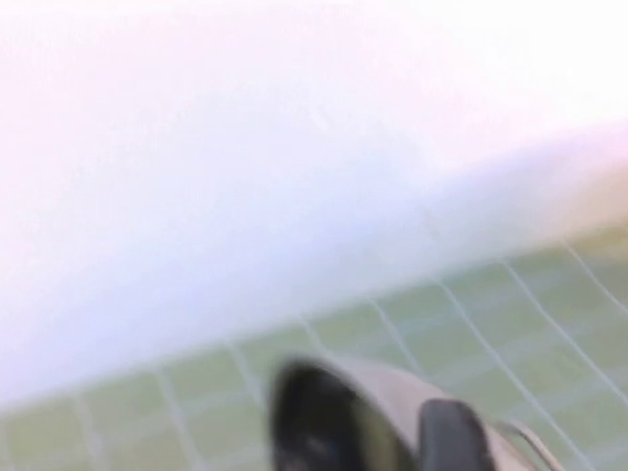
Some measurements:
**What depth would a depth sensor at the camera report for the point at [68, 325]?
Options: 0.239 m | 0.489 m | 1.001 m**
0.489 m

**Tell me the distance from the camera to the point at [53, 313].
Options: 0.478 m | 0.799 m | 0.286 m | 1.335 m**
0.478 m

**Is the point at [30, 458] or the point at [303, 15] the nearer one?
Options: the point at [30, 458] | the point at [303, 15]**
the point at [303, 15]

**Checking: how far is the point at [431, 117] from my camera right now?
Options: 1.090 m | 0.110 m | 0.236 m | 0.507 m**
0.507 m

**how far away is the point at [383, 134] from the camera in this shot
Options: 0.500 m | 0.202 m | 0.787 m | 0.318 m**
0.500 m

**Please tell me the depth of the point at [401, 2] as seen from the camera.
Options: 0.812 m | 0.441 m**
0.441 m

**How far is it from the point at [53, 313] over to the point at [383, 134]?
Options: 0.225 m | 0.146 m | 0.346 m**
0.225 m

